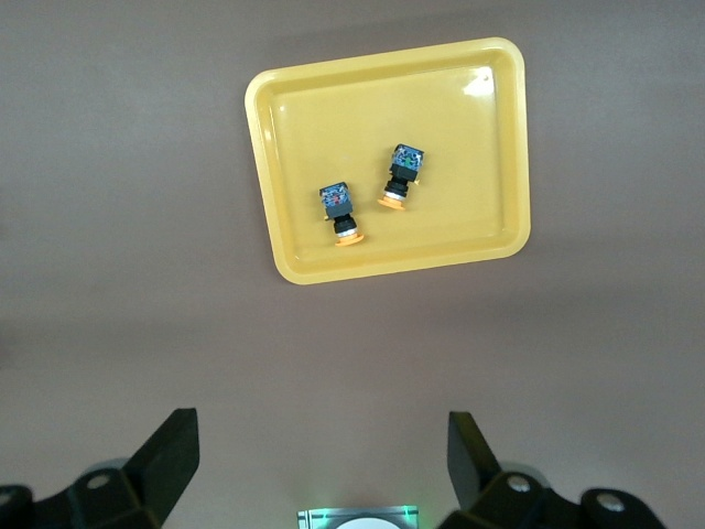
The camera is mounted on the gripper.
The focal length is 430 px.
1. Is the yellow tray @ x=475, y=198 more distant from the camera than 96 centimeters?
no
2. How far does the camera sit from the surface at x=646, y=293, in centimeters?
59.1 centimeters
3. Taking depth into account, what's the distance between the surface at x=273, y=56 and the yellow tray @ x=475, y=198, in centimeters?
31.0 centimeters
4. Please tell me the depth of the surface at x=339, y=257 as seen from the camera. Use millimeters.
577 millimeters
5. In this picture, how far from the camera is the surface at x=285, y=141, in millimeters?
541 millimeters
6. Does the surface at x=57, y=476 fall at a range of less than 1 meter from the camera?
yes
